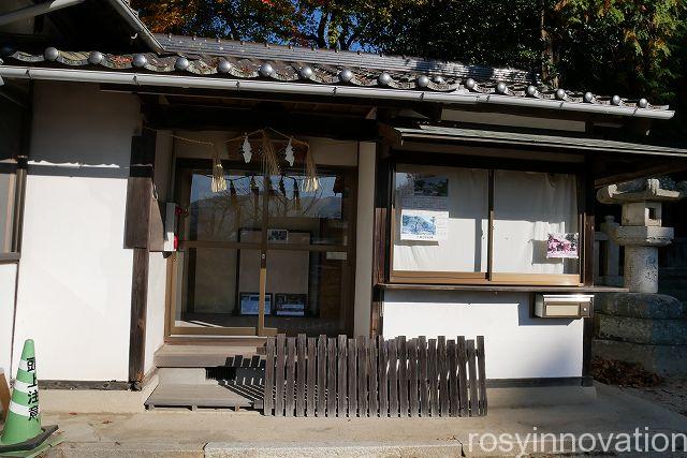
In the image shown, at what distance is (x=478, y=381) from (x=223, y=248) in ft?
12.1

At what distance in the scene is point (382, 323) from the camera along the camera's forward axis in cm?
536

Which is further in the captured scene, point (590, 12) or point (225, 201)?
point (590, 12)

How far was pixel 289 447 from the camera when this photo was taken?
4.05 meters

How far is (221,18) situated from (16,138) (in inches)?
437

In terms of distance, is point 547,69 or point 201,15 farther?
point 201,15

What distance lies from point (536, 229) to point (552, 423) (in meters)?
2.23

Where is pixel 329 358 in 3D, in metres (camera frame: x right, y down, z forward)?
(-0.15, 1.36, 4.93)

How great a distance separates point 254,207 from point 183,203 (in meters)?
0.96

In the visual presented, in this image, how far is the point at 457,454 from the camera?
13.7 feet

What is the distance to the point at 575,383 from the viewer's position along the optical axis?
5.71 metres

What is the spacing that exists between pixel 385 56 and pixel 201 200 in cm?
348

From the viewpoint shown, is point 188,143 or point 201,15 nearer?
point 188,143

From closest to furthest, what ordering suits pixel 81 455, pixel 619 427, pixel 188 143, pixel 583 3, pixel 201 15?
1. pixel 81 455
2. pixel 619 427
3. pixel 188 143
4. pixel 583 3
5. pixel 201 15

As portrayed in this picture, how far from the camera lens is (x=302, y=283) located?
6859 mm

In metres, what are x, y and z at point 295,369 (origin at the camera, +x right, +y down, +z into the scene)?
(-0.50, 1.48, 4.93)

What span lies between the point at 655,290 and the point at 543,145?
4.67 meters

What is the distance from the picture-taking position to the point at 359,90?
14.6 ft

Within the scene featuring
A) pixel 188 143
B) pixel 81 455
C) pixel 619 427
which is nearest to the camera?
pixel 81 455

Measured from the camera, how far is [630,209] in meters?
7.97

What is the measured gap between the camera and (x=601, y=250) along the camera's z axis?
10445 millimetres

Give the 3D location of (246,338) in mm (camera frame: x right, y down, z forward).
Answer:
(-1273, 1435, 6156)

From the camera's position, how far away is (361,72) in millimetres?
5219
